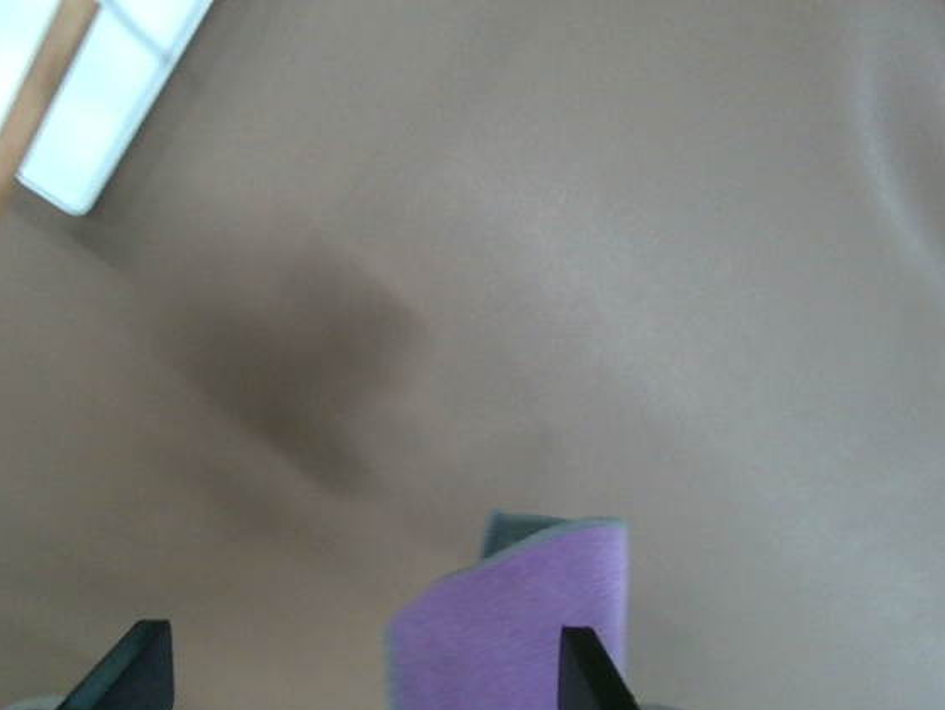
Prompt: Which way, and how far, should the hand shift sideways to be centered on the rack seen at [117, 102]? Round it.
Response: For the rack seen at [117, 102]: 15 centimetres left.

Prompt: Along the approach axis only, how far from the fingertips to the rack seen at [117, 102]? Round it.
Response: Roughly 22 centimetres ahead of the tips.

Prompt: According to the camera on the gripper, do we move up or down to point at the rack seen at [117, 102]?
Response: The answer is up.

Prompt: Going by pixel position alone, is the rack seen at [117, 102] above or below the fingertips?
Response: In the image, the rack seen at [117, 102] is above the fingertips.

